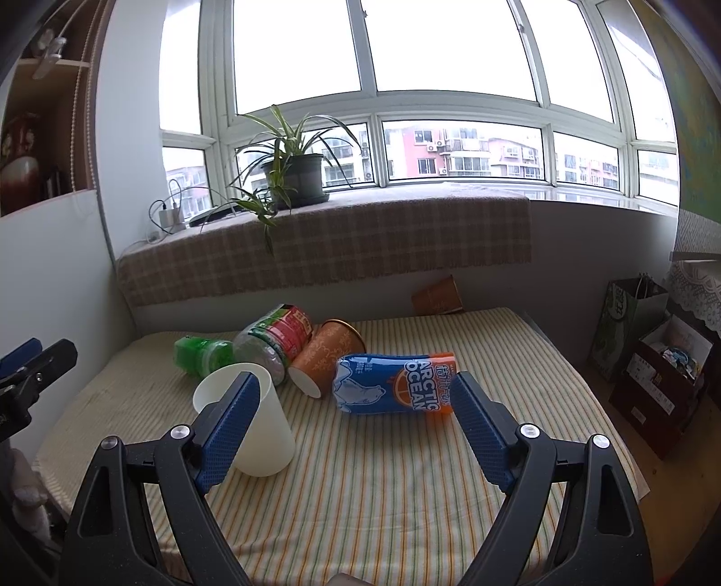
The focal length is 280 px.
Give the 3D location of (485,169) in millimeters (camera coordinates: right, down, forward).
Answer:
(607, -609, 1091)

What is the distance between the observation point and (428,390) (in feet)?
0.812

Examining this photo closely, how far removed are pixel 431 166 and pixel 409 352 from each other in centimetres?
102.2

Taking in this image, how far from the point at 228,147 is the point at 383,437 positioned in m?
1.292

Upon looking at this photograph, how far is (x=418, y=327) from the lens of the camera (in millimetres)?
438

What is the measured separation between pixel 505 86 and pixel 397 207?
1.199 m

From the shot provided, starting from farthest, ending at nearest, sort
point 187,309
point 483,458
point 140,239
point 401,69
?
1. point 401,69
2. point 140,239
3. point 187,309
4. point 483,458

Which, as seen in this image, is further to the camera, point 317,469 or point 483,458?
point 317,469

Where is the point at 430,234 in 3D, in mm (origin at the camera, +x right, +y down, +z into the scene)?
(129, -113, 456)

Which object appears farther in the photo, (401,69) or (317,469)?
(401,69)

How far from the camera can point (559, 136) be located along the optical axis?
0.944 meters

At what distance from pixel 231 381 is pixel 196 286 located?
0.364m

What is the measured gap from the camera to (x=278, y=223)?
1.499ft

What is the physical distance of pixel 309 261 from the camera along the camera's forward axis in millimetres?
482

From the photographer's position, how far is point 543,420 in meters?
0.226

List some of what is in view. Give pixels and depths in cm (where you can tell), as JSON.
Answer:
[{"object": "orange cup", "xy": [327, 355], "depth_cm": 31.1}, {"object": "Arctic Ocean can", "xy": [391, 382], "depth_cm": 25.6}, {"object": "red-label jar", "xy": [278, 337], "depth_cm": 32.2}, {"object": "white cup", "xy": [252, 432]}]

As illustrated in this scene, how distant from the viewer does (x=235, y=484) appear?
0.680ft

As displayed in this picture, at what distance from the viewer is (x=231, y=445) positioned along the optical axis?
0.081 meters
